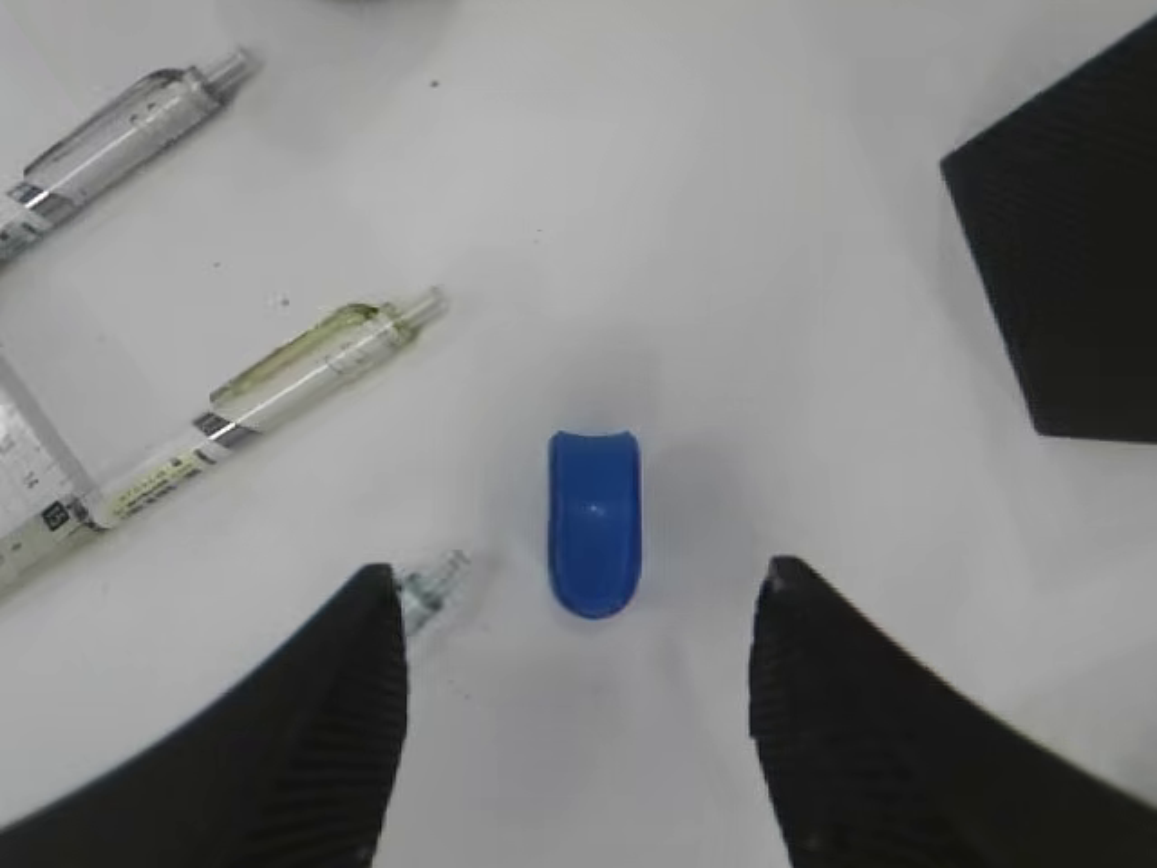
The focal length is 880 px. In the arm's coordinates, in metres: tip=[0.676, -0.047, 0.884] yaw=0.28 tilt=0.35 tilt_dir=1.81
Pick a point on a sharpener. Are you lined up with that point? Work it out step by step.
Sharpener: pixel (597, 516)
Where the gripper would land: (563, 499)
Offset right in the picture ≈ 0.007 m
Offset up in the picture ≈ -0.003 m
Picture right, in the arm's axes = (cos(yaw), sin(yaw)) = (cos(0.28), sin(0.28)) = (0.961, 0.276)
Picture up, in the arm's axes = (-sin(yaw), cos(yaw)) = (-0.276, 0.961)
Move = offset right × picture right + offset up × picture up = 0.007 × (0.961, 0.276) + (-0.003) × (-0.276, 0.961) = (0.008, -0.001) m
New position = tip + move = (0.676, -0.047) + (0.008, -0.001) = (0.684, -0.048) m
Distance to move = √(0.008² + (-0.001)²) = 0.008 m
Lined up (within 0.02 m)? 0.008 < 0.02, so yes
